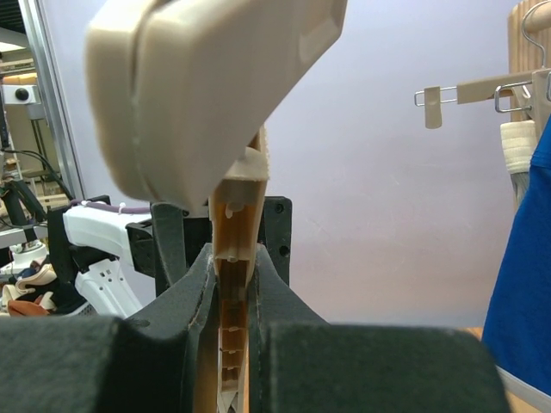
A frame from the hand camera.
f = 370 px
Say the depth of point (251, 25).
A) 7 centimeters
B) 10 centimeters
A) 7 centimeters
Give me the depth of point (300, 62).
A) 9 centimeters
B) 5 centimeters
A) 9 centimeters
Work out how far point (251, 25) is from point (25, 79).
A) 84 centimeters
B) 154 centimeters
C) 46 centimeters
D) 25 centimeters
A) 84 centimeters
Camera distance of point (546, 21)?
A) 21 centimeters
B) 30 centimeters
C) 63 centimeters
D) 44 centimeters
D) 44 centimeters
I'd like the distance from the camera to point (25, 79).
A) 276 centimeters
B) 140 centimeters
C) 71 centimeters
C) 71 centimeters
